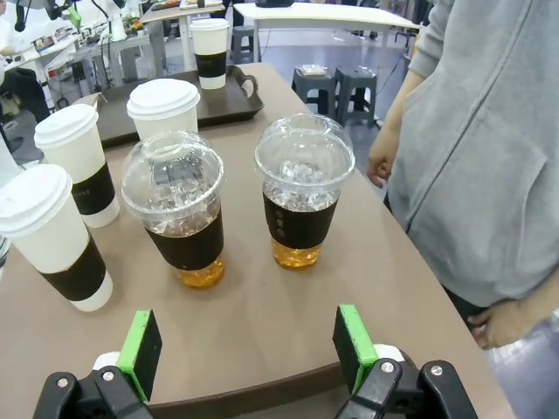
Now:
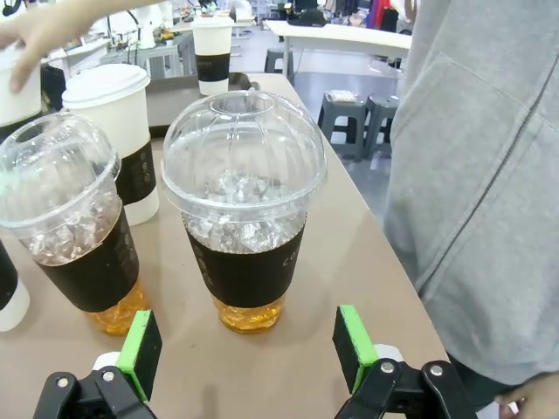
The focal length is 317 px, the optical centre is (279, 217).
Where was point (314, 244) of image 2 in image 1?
hidden
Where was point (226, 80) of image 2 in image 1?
[224, 75]
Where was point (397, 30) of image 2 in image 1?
[358, 3]
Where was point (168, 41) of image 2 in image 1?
[138, 31]
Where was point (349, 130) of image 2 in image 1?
[320, 101]
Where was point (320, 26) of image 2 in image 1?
[288, 6]
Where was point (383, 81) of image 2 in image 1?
[348, 49]
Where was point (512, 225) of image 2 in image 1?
[468, 180]
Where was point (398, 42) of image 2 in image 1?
[361, 16]
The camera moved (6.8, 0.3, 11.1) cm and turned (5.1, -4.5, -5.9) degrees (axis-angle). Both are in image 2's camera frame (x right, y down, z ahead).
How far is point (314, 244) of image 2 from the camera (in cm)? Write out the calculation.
Same point in image 1: hidden, so can't triangulate
Depth by eye ≈ 32.5 cm
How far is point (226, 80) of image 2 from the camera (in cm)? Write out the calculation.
Same point in image 1: (224, 75)
Lens distortion: too large to triangulate
Depth by eye ≈ 62.8 cm
